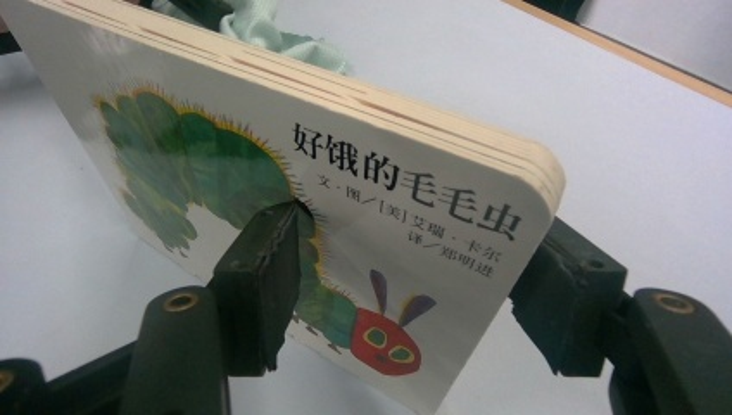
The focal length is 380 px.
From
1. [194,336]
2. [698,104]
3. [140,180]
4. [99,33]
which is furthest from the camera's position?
[698,104]

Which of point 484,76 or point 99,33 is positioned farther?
point 484,76

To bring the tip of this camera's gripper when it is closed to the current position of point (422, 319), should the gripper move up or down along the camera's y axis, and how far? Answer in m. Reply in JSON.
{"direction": "down", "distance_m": 0.020}

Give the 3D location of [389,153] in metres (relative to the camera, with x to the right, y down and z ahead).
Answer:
(0.005, -0.010, 0.070)

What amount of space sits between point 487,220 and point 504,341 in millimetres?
127

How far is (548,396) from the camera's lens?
0.514 feet

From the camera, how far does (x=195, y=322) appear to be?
0.062 meters

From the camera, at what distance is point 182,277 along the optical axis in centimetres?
19.6

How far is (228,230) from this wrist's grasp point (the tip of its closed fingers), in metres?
0.065

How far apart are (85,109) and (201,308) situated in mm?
124

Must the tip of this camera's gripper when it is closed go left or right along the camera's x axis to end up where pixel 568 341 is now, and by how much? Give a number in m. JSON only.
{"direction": "right", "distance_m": 0.031}

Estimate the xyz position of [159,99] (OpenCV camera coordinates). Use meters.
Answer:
(-0.054, -0.029, 0.098)

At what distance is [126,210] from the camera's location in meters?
0.197

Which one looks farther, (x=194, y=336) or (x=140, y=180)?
(x=140, y=180)

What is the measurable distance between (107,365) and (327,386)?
11.4cm

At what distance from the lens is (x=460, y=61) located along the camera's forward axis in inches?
13.51

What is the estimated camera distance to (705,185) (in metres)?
0.240

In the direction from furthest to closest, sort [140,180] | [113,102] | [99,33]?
[140,180]
[113,102]
[99,33]

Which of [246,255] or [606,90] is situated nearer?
[246,255]

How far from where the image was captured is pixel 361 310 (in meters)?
0.115

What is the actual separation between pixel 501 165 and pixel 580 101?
0.967 feet

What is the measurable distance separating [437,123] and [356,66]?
29.0cm

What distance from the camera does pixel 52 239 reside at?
213 millimetres

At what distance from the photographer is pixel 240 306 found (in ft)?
0.232

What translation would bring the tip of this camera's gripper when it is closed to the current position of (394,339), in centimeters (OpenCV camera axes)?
(0.0, 3.2, 0.3)

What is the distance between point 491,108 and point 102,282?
0.282 meters

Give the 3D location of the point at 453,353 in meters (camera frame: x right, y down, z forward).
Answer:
(0.024, 0.038, 0.099)
